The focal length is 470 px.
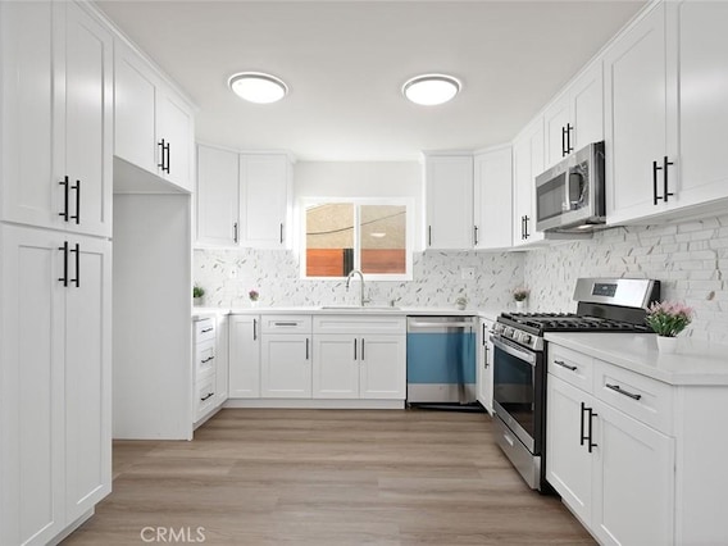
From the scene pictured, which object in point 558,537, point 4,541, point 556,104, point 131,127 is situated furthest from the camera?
point 556,104

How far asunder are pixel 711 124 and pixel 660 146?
0.30 m

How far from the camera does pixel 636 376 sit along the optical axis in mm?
1716

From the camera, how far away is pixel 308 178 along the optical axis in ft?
16.1

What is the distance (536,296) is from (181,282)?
3.09 metres

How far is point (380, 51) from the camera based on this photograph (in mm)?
2527

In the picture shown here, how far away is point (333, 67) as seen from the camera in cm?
271

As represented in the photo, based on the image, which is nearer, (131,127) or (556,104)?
(131,127)

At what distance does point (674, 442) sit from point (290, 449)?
2399 mm

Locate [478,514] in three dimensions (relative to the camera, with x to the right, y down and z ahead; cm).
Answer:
(57, 120, 235)

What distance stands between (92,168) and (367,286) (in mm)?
3053

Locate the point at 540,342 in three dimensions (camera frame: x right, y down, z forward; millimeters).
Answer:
(946, 375, 2537)

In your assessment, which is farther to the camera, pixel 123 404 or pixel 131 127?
pixel 123 404

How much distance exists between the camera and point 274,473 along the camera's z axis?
9.33 ft

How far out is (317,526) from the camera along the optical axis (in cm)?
224

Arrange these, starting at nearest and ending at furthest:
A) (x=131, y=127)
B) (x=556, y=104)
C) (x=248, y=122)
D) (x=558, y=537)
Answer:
(x=558, y=537)
(x=131, y=127)
(x=556, y=104)
(x=248, y=122)

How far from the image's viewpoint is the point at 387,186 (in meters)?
4.90

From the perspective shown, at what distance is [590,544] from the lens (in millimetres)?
2089

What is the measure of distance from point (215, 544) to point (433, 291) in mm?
3253

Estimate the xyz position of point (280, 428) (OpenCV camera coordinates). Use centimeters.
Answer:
(-66, 122, 372)

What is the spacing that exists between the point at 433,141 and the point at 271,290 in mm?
2168

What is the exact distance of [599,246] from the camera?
3.23m

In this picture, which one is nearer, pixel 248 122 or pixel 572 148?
pixel 572 148
